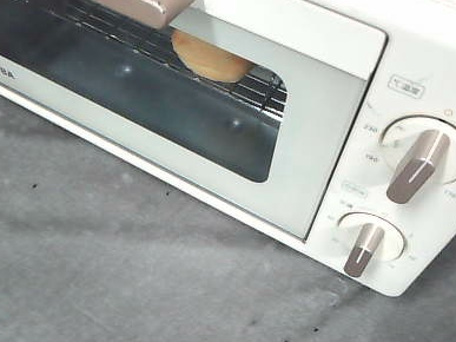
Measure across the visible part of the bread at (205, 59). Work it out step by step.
Real span: about 4.2 cm
Edge pixels: (173, 45), (243, 76)
Span in the image = sqrt((243 - 173)^2 + (76 - 45)^2) = 77 px
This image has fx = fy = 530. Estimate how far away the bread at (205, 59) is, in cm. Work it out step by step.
Distance = focal length * real span / span in the image = 530 * 4.2 / 77 = 28.9 cm
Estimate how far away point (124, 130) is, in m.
0.37
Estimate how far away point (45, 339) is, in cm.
34.2
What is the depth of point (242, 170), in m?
0.32
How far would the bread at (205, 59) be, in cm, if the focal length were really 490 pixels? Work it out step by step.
Distance = focal length * real span / span in the image = 490 * 4.2 / 77 = 26.7 cm
